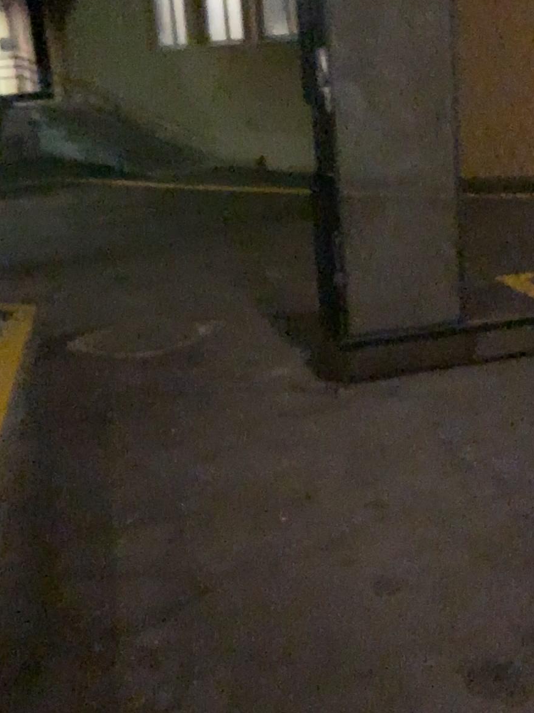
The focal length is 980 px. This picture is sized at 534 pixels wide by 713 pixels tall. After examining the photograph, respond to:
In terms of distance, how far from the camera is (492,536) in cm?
312

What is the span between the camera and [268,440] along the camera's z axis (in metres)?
4.07

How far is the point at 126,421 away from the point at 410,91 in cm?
196

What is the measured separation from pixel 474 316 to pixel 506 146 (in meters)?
0.83

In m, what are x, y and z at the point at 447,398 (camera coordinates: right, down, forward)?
(0.80, 0.19, 4.34)

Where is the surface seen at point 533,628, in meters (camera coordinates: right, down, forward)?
(0.70, 0.71, 2.63)

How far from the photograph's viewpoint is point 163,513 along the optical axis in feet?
11.5

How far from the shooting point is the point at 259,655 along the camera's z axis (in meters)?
2.63

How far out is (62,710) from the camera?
249 cm

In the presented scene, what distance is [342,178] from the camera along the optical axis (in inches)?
174

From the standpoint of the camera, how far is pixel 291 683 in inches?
98.7

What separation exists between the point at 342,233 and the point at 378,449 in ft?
3.66

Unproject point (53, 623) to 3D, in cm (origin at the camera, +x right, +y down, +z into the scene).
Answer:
(-61, 76, 288)

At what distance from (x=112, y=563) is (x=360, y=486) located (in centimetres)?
94

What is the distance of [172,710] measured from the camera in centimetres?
245

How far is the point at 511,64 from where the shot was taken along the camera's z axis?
4.47 metres
